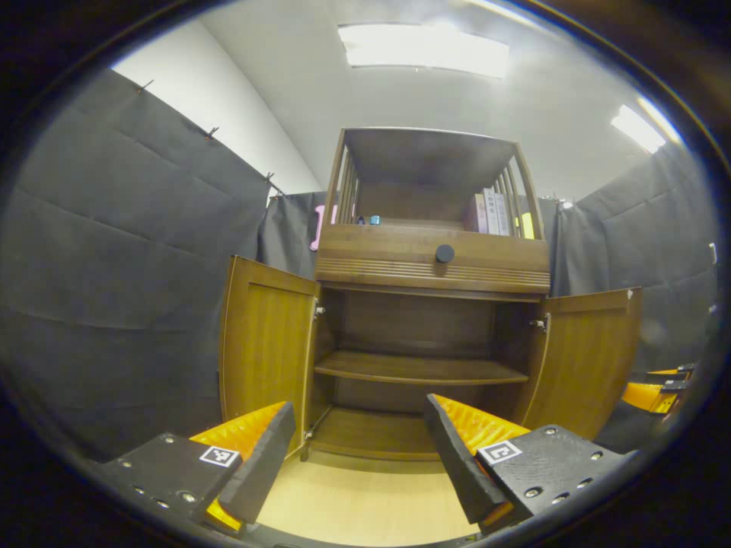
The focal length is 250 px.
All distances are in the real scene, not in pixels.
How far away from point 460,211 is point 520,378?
0.59 meters

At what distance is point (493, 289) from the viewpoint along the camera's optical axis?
16.18 inches

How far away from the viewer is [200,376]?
0.81 metres

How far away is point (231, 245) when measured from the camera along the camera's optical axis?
104.1 cm

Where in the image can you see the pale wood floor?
(359, 502)

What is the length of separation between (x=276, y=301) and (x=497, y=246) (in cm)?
41.0

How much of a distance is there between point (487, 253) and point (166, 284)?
1060 mm

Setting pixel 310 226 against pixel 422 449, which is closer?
pixel 422 449

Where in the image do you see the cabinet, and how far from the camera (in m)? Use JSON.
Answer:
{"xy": [431, 304], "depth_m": 0.713}

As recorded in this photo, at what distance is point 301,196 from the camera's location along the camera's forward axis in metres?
1.14

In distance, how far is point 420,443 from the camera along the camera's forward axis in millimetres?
465

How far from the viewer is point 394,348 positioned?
69.6 centimetres

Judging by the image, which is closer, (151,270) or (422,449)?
(422,449)

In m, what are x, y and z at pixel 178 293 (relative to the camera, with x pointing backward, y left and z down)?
(-0.779, 0.760, 0.087)

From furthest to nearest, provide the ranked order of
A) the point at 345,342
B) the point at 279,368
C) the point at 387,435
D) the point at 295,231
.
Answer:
the point at 295,231 → the point at 345,342 → the point at 387,435 → the point at 279,368

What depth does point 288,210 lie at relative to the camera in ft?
3.69

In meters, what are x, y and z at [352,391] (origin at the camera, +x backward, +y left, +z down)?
(-0.676, 0.034, 0.415)

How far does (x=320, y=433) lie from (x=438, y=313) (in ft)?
1.69

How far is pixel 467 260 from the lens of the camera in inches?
16.57
